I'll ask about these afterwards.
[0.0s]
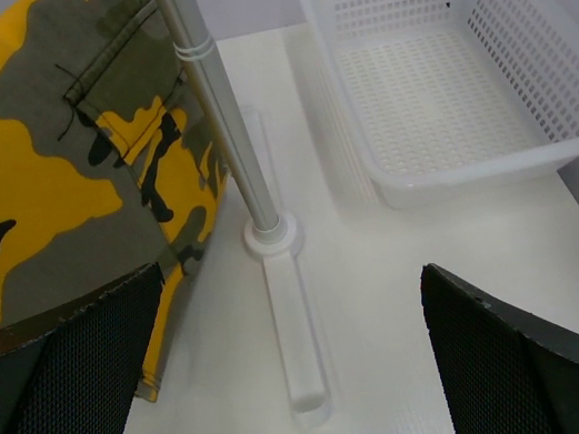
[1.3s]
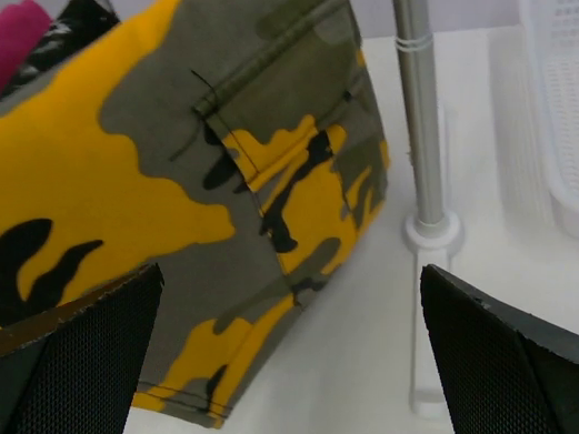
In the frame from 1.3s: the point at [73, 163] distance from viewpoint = 19.0 cm.
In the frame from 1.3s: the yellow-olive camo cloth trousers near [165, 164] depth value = 21.8 cm.
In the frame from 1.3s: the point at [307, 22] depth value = 24.9 cm.
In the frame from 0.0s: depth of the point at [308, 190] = 49.7 cm.
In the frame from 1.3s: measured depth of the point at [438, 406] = 37.0 cm.
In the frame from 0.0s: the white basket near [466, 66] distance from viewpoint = 56.2 cm.
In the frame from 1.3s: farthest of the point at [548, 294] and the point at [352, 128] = The point at [548, 294].
